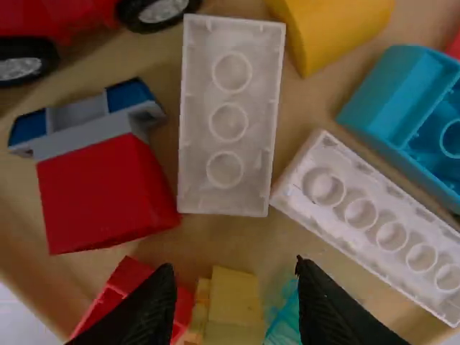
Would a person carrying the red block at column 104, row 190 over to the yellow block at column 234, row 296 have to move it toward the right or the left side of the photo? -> Right.
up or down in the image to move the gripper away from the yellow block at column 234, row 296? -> Up.
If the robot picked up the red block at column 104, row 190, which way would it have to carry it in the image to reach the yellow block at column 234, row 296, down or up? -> Down.
